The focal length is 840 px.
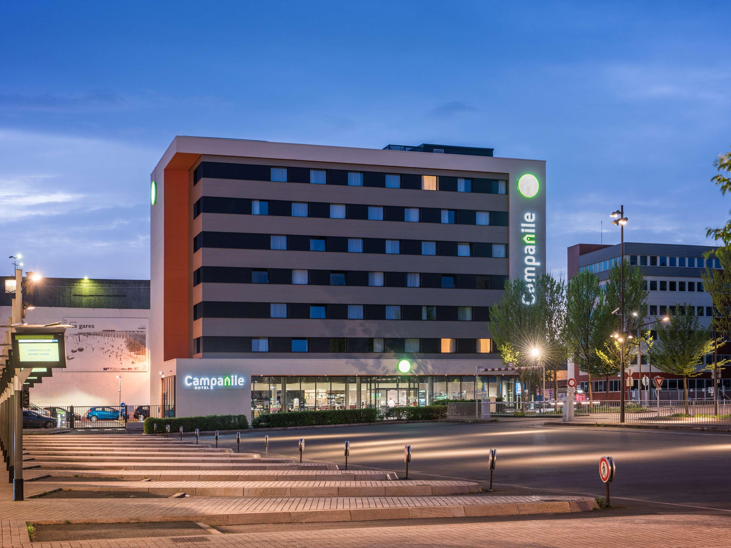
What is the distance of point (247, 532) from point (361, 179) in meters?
54.6

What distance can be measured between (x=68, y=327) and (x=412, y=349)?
171 ft

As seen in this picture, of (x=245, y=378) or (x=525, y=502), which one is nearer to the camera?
(x=525, y=502)

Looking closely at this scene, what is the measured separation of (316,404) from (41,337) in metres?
49.3

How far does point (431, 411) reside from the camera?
55.3 metres

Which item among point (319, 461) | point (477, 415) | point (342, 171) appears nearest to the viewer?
point (319, 461)

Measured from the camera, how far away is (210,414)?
193 feet

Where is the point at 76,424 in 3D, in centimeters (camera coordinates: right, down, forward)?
(-2100, 1095, 6110)

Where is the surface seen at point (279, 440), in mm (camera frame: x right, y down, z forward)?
(-3931, 7653, 38544)

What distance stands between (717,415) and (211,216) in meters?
36.1

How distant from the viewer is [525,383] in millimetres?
63588

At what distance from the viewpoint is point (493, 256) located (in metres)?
68.1

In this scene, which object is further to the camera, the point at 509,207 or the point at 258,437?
the point at 509,207

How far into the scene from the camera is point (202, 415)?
53.9 meters

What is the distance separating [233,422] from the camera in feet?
165

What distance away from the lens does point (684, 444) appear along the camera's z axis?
29278 millimetres

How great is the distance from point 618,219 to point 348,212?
2327 centimetres

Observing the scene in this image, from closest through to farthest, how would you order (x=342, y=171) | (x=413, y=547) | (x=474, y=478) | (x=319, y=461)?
1. (x=413, y=547)
2. (x=474, y=478)
3. (x=319, y=461)
4. (x=342, y=171)

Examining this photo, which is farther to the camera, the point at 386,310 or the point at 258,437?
the point at 386,310

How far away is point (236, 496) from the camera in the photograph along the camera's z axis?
618 inches

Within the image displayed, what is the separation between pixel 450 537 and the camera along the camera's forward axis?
10.9 meters

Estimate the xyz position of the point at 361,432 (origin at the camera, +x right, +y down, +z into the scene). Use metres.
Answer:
(-0.23, 8.27, 43.94)

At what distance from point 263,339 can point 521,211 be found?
2369cm
